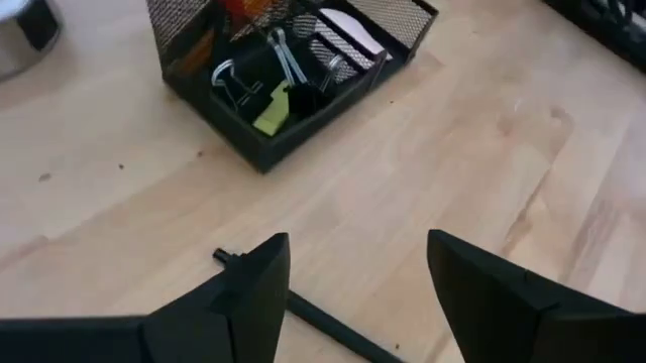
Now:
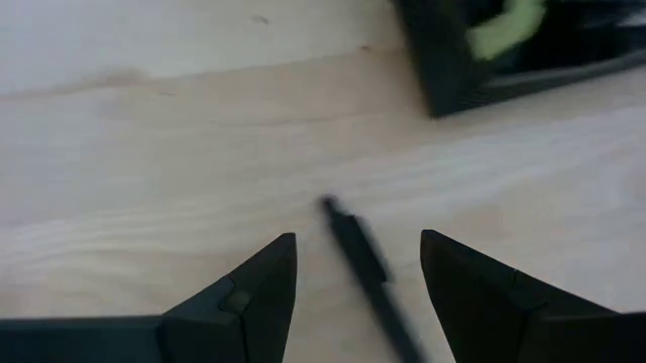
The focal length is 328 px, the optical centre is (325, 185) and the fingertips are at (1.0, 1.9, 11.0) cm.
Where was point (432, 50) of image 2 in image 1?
[241, 141]
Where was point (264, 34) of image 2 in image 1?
[127, 173]
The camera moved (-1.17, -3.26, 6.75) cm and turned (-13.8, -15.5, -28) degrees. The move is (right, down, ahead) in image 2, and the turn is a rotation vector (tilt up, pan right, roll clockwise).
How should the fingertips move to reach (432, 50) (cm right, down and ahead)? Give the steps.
Same point in image 1: (241, 141)
Lens distortion: small
Without the rotation = (241, 141) rotated by (13.8, 15.5, 28) degrees = (377, 46)
Disparity in x = 377 - 432 = -55 px
Pixels from centre = 377 - 325 = 52 px
Depth = (focal length * move right - pixels from centre * move ahead) / disparity = (328 * (-1.17) - 52 * 6.75) / (-55) = (-383.76 - 351) / (-55) = -734.76 / (-55) = 13.4 cm
Right of the camera = (x - centre x) * depth / focal length = (432 - 325) * 13.4 / 328 = 4.4 cm
Down from the camera = (y - centre y) * depth / focal length = (50 - 185) * 13.4 / 328 = -5.5 cm
Offset = (right, down, depth) - fingertips = (4.4, -5.5, 13.4) - (1.0, 1.9, 11.0) = (3.4, -7.4, 2.4) cm
Would the fingertips close on that exact spot? no
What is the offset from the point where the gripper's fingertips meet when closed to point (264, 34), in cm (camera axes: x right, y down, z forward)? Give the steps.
Same point in image 1: (127, 173)
Lens distortion: small
Without the rotation = (127, 173) rotated by (13.8, 15.5, 28) degrees = (267, 31)
Disparity in x = 267 - 264 = 3 px, too small to triangulate
Depth ~ 13.8 cm
Right of the camera = (x - centre x) * depth / focal length = (264 - 325) * 13.8 / 328 = -2.6 cm
Down from the camera = (y - centre y) * depth / focal length = (34 - 185) * 13.8 / 328 = -6.4 cm
Offset = (right, down, depth) - fingertips = (-2.6, -6.4, 13.8) - (1.0, 1.9, 11.0) = (-3.6, -8.3, 2.8) cm
Would the fingertips close on that exact spot? no
